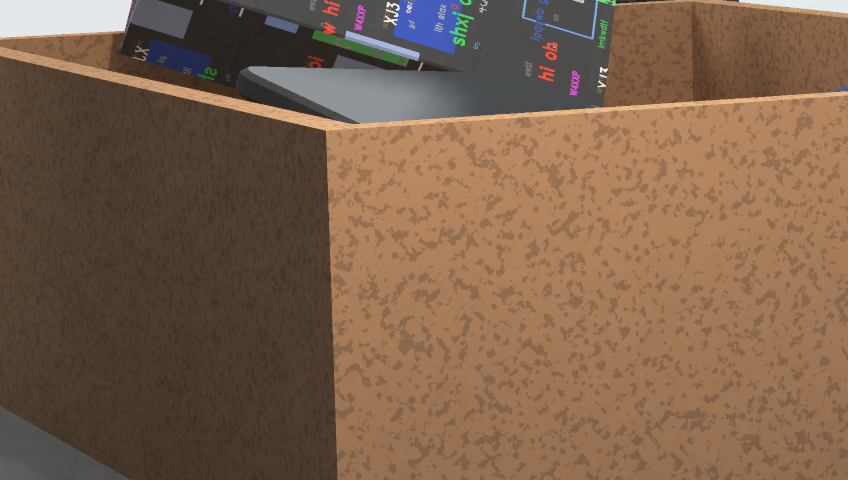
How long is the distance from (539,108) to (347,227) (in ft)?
0.857

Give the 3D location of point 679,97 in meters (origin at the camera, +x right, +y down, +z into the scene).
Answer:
(0.096, -0.054, 1.389)

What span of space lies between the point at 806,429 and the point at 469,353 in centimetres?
10.1

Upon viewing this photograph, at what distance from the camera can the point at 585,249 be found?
953 millimetres

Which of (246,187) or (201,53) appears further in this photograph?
(201,53)

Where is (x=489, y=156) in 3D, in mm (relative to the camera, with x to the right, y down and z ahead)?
(17, -21, 940)

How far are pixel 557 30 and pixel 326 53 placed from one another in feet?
0.283

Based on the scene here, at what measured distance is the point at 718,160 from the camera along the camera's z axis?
3.163ft

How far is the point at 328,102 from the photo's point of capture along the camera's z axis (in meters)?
1.097

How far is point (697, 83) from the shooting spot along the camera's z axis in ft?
4.549

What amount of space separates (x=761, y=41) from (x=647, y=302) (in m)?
0.389

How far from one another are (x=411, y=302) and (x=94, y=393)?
225 mm

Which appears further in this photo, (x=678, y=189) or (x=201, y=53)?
(x=201, y=53)

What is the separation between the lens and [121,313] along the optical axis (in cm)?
110.3

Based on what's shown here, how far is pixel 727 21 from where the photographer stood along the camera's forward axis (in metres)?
1.359

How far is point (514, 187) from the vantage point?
0.944 metres

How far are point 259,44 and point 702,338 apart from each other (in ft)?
1.142

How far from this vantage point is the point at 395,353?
936mm

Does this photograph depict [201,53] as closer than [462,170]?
No

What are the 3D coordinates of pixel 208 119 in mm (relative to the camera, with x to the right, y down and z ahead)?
(-59, -33, 1011)

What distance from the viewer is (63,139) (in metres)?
1.148
